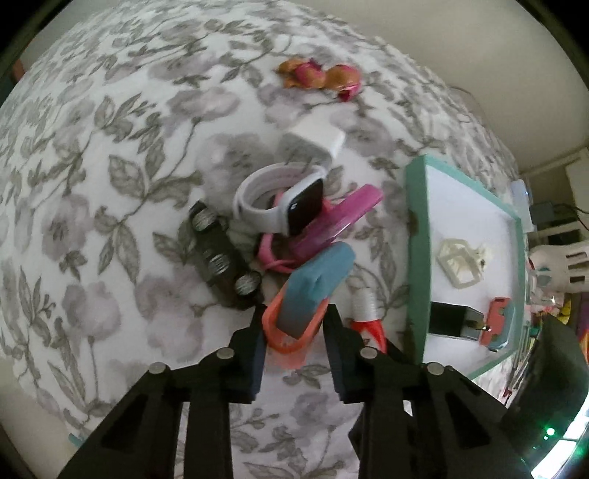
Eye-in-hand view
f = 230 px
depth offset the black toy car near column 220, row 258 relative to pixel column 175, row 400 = 2.4 inches
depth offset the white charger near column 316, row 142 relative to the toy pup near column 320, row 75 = -1.1 inches
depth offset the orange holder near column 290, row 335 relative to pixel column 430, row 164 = -3.2 inches
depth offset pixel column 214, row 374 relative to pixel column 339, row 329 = -1.2 inches
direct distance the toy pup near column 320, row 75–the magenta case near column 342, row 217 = 5.8 inches
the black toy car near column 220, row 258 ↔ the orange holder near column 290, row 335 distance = 2.2 inches
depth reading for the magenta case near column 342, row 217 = 5.6 inches
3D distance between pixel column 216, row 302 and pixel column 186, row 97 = 7.2 inches
